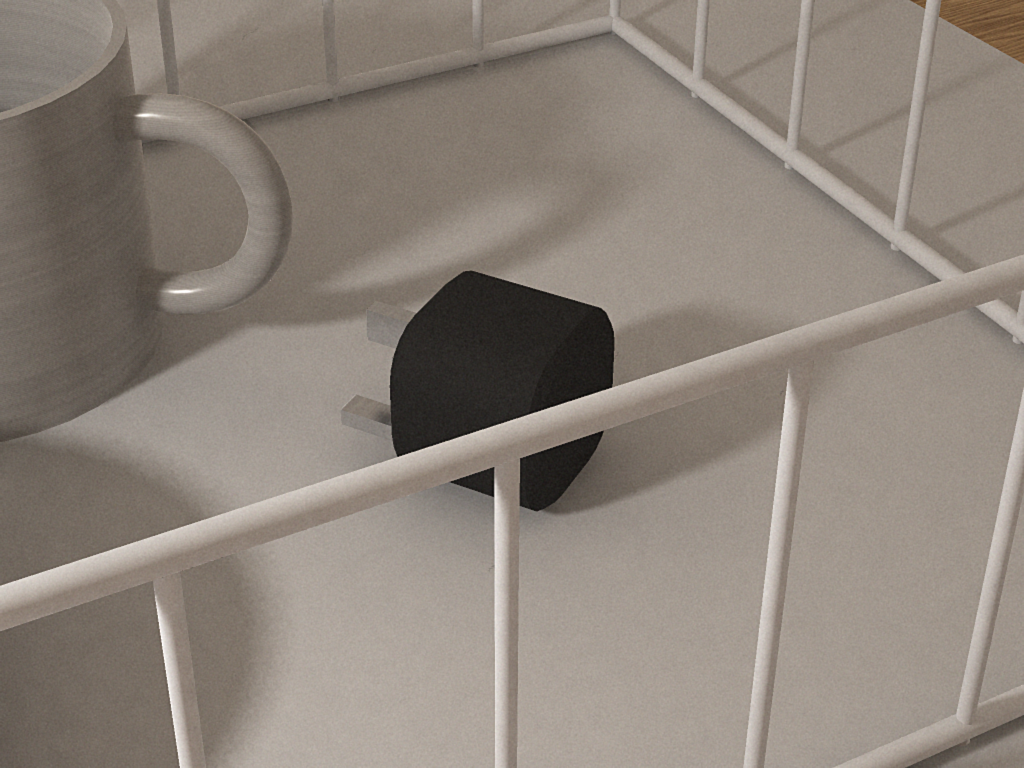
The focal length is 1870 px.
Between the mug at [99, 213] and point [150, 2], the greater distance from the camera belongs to point [150, 2].
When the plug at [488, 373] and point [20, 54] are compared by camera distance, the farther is point [20, 54].
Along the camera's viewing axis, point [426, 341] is 15.2 inches out.
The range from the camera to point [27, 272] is 15.7 inches.
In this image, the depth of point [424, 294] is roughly 18.4 inches.
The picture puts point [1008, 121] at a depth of 21.3 inches.
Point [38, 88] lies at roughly 17.9 inches from the camera.
